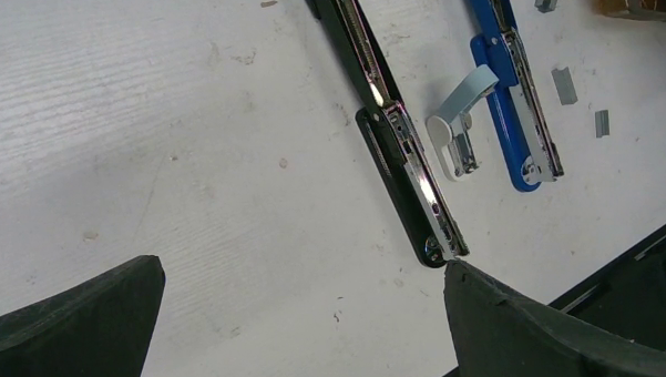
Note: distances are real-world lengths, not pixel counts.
Operator: how far point <0, 97> from point <390, 21>
Robot: approx. 27.1 cm
Operator: Tell me how far it is between point <518, 112> and point <475, 202>.
Robot: approx. 8.6 cm
Operator: What depth does the camera see point <475, 202> at?
Robot: approx. 43.8 cm
Operator: Does point <483, 88> appear deeper in the image than point <518, 112>? Answer yes or no.
Robot: no
Operator: Which is at a greater distance from the camera, point <390, 21> or point <0, 97>?
Robot: point <390, 21>
Operator: How far are point <483, 88> and point <474, 212> from each other?
Robot: approx. 13.7 cm
